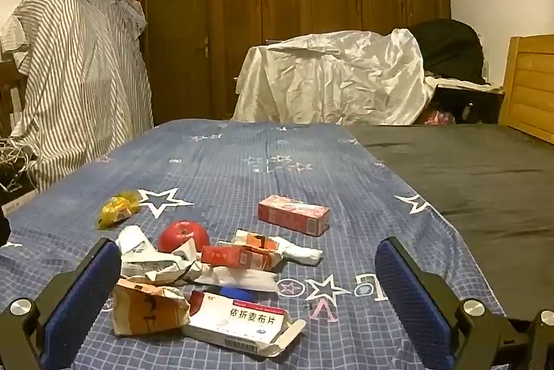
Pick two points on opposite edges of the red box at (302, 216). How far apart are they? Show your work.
Actual size ≈ 13.8 cm
Opposite edges: (258, 206), (328, 223)
Apparent size = √((328 - 258)² + (223 - 206)²) = 72 px
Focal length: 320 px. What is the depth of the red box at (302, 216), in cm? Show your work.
Depth = focal length × actual size / apparent size = 320 × 13.8 / 72 = 61.3 cm
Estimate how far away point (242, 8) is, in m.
2.136
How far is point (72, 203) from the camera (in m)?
0.634
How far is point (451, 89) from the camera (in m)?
1.421
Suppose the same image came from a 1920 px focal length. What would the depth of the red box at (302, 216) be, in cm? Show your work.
Depth = focal length × actual size / apparent size = 1920 × 13.8 / 72 = 368.0 cm
